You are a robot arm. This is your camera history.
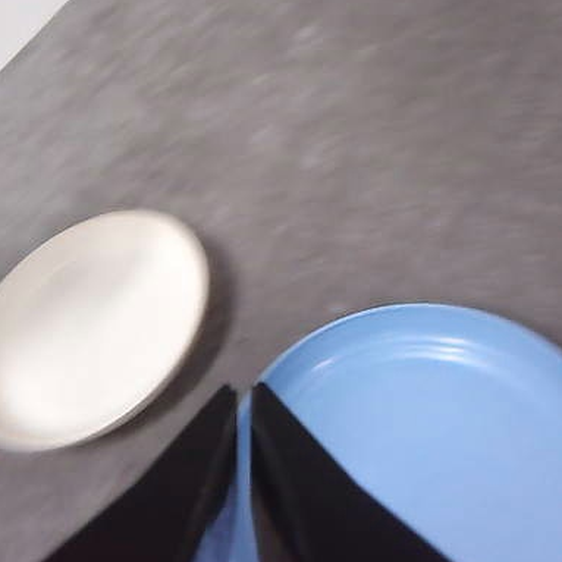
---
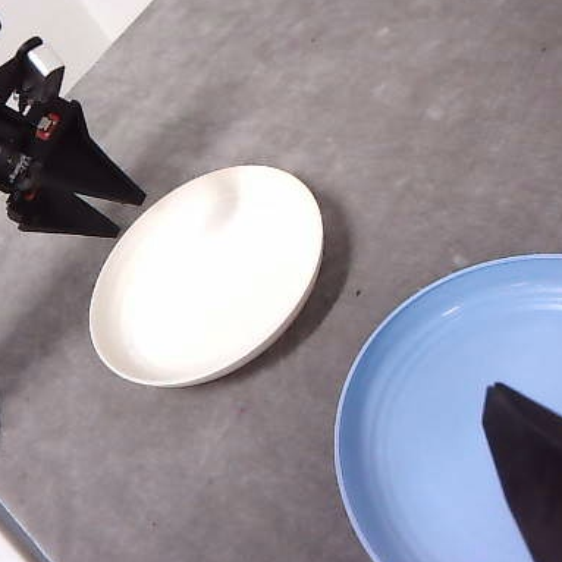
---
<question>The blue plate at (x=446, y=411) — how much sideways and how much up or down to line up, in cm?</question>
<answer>11 cm to the right / 14 cm down.</answer>
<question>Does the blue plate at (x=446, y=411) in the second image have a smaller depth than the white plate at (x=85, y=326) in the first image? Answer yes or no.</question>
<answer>Yes.</answer>
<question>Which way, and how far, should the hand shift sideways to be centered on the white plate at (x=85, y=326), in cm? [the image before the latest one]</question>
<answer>12 cm to the left.</answer>
